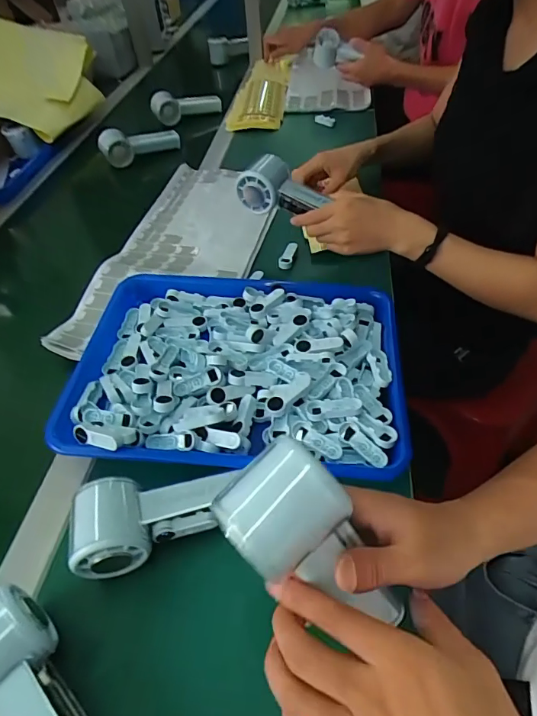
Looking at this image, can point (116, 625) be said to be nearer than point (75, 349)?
Yes

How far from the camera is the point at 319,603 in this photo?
0.23 metres

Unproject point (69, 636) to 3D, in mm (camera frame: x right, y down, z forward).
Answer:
(-145, 203, 317)

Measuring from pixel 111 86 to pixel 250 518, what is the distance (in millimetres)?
1224

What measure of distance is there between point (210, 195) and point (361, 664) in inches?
26.82

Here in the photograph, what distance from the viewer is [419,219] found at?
1.682 ft

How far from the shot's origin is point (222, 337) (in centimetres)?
47.1

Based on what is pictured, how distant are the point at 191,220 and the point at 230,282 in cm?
20.5

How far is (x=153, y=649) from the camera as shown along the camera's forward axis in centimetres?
32.3

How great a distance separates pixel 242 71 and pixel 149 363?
105.6cm

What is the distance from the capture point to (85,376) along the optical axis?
18.11 inches

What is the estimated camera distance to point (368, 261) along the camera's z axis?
22.70 inches

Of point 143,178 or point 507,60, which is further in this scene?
point 143,178

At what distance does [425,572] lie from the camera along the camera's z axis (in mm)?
251

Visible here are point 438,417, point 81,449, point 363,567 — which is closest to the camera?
point 363,567

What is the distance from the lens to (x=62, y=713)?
270mm

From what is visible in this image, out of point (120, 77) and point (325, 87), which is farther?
point (120, 77)

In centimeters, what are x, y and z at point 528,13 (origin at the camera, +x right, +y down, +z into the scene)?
(30.0, -39.8, 50.2)

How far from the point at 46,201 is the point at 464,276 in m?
0.79

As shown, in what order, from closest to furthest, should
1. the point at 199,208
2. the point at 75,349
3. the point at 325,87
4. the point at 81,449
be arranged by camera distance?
1. the point at 81,449
2. the point at 75,349
3. the point at 199,208
4. the point at 325,87

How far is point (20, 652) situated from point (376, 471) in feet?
0.92

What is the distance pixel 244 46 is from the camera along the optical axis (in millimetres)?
1082

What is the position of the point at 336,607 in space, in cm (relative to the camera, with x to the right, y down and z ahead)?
(3.6, 13.2, 23.0)
